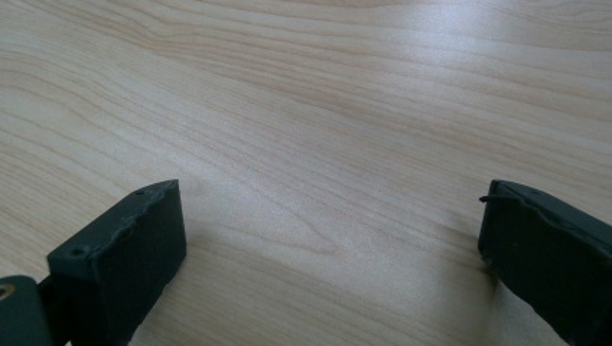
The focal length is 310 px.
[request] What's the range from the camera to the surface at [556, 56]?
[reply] 135 mm.
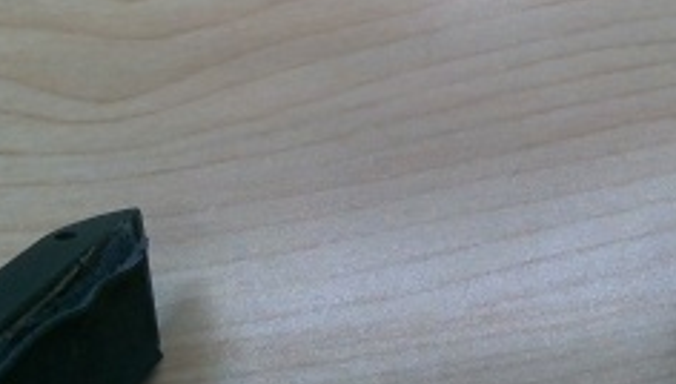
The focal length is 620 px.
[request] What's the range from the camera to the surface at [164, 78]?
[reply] 121 mm.
